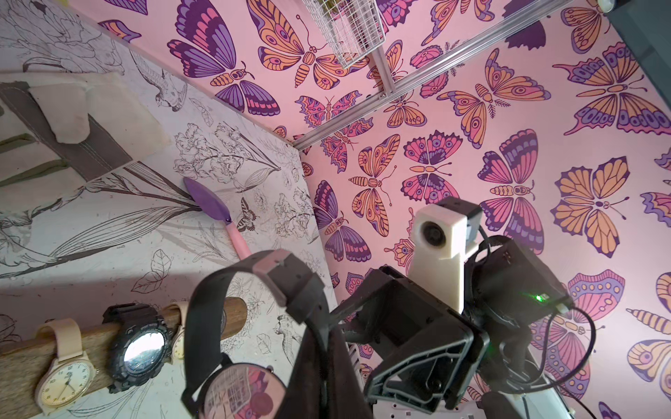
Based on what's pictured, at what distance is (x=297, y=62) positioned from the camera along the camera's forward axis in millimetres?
623

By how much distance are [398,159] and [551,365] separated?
2.160 feet

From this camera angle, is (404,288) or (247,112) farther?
(247,112)

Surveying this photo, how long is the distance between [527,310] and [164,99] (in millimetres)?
637

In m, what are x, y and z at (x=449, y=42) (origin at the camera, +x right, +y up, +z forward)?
(0.374, 0.457, 0.702)

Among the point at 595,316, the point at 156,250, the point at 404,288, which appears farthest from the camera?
the point at 595,316

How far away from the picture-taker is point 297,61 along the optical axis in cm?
62.3

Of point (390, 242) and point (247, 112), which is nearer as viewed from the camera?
point (247, 112)

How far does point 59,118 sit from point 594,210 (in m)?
1.055

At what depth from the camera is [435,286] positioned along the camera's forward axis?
20.8 cm

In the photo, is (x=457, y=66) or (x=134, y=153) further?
(x=457, y=66)

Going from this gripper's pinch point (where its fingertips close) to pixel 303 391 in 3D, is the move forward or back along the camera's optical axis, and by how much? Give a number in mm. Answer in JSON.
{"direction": "back", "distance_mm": 33}

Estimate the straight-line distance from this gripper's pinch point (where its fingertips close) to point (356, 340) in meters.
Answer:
0.145

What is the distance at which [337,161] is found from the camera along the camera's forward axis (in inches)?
36.00

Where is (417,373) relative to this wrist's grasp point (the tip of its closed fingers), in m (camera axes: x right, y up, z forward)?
(0.072, -0.072, 0.087)

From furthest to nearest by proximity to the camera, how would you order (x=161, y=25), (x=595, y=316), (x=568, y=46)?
(x=568, y=46)
(x=595, y=316)
(x=161, y=25)

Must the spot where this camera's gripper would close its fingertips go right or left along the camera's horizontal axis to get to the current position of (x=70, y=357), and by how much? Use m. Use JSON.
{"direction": "left", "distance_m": 0.203}

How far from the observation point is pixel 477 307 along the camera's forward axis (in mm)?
240

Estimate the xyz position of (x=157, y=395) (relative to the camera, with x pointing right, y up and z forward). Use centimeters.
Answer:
(-21.5, -23.0, 30.3)

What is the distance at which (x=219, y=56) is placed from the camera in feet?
1.777

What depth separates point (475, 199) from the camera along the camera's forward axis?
698 mm

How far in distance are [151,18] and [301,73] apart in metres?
0.340

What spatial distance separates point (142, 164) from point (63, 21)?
0.729 feet

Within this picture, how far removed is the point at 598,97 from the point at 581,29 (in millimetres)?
183

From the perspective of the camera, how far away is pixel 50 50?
1.065ft

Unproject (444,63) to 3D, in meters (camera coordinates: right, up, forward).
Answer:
(0.381, 0.425, 0.747)

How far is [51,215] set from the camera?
272mm
